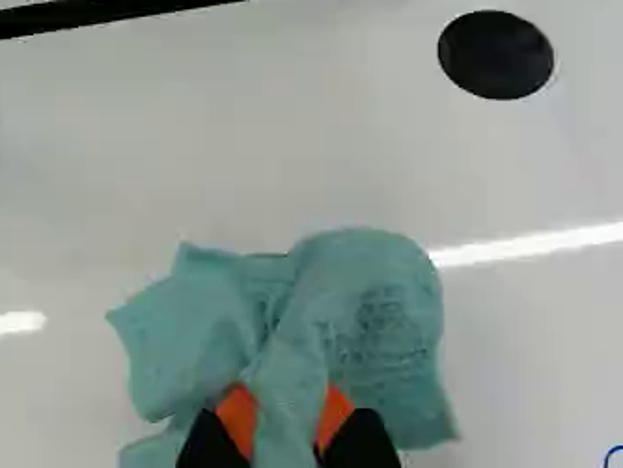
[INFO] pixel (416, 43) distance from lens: 40 cm.
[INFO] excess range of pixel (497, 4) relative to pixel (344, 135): 7 cm.
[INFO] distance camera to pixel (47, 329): 28 cm.
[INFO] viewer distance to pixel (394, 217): 33 cm.
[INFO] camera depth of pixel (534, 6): 42 cm.
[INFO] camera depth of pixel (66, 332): 28 cm.
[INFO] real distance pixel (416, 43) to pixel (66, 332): 35 cm.
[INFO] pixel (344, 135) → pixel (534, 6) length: 21 cm.
